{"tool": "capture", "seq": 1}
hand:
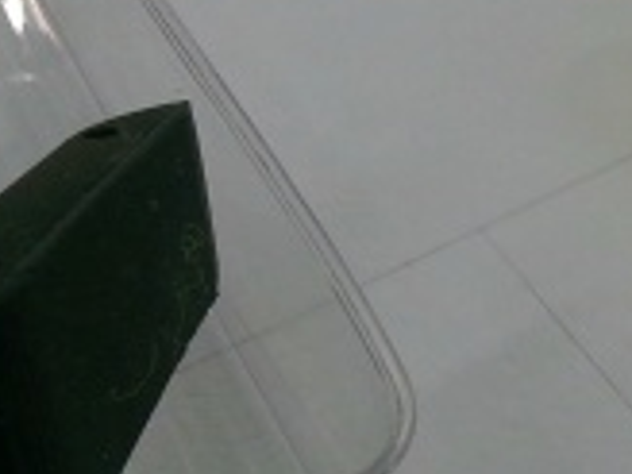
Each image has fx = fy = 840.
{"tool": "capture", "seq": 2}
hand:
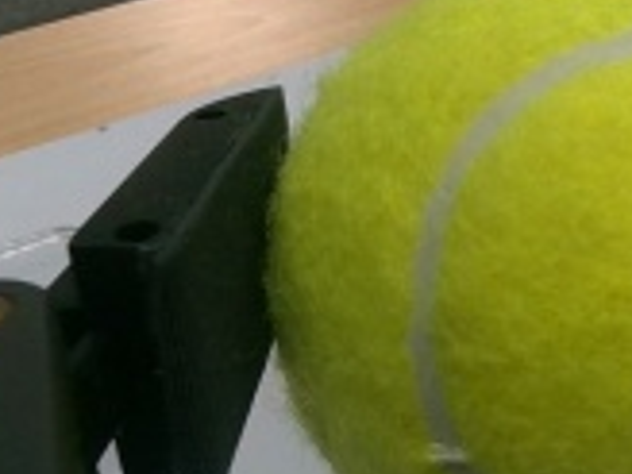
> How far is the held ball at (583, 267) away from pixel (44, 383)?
~4.5 cm
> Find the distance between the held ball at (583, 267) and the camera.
It's roughly 7.1 cm from the lens.
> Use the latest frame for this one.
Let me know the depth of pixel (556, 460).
Somewhere near 7.5 cm.
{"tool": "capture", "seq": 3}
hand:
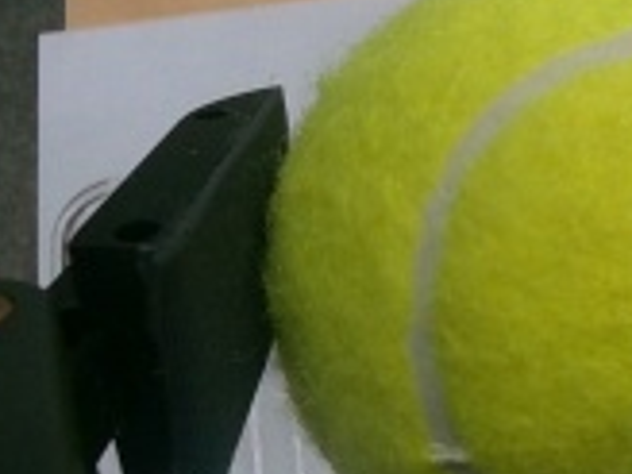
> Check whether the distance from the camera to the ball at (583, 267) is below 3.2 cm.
No
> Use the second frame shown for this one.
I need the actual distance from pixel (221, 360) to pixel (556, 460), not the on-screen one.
3.6 cm
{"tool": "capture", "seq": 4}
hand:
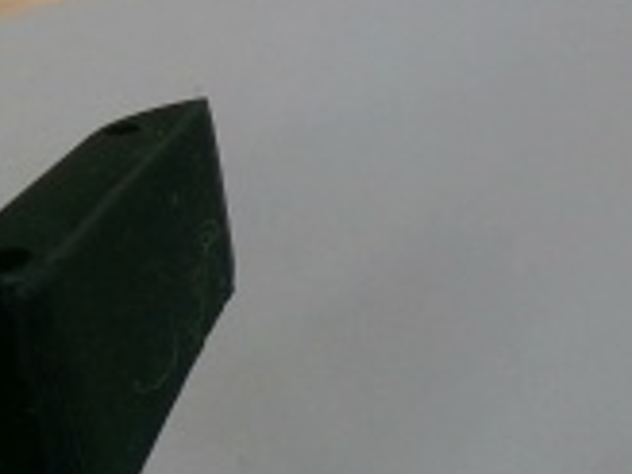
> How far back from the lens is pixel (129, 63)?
Looks like 32.7 cm.
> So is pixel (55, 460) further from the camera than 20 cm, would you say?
No
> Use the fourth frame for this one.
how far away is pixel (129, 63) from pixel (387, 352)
The distance is about 15.1 cm.
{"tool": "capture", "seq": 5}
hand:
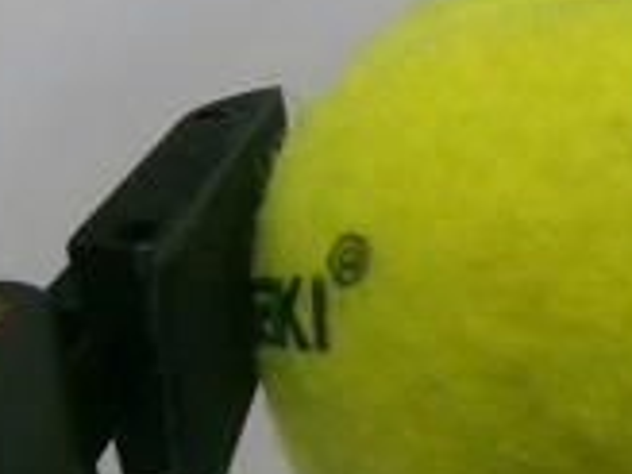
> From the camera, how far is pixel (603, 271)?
6.6 cm.
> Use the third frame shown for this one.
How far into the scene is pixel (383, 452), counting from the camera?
Roughly 8.6 cm.
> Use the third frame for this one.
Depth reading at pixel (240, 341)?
The depth is 9.6 cm.
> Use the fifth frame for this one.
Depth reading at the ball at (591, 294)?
Looks like 6.7 cm.
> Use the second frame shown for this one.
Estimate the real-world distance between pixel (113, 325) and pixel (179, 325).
Somewhere around 0.6 cm.
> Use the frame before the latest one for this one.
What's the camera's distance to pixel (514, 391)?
Somewhere near 24.5 cm.
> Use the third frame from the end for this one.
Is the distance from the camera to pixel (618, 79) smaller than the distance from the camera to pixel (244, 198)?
Yes
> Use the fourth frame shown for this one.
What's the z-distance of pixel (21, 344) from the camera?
7.2 cm.
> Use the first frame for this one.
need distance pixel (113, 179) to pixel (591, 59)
approx 20.9 cm
